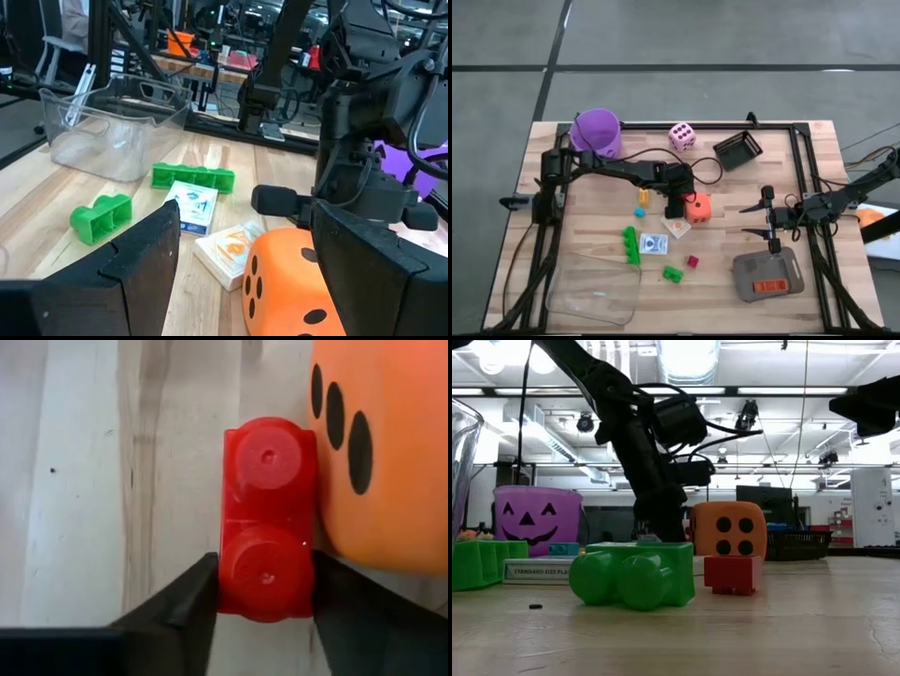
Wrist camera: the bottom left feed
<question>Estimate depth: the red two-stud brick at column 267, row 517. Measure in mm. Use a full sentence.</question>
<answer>The photo places the red two-stud brick at column 267, row 517 at a depth of 90 millimeters.</answer>
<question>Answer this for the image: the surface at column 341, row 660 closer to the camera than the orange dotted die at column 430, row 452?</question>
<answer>No.</answer>
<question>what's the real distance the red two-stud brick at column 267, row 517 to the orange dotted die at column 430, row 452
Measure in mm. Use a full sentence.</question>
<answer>The distance separating the red two-stud brick at column 267, row 517 and the orange dotted die at column 430, row 452 is roughly 50 millimeters.</answer>
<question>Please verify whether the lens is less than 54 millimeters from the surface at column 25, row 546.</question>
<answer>No.</answer>
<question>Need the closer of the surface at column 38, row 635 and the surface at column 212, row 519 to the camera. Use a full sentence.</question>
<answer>Of the surface at column 38, row 635 and the surface at column 212, row 519, the one in front from the camera's view is the surface at column 38, row 635.</answer>
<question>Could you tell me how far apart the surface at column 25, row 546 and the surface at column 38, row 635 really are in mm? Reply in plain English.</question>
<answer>Straight-line distance, the surface at column 25, row 546 to the surface at column 38, row 635: 112 millimeters.</answer>
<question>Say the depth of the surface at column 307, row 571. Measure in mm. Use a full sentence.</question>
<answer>The camera sees the surface at column 307, row 571 at a depth of 83 millimeters.</answer>
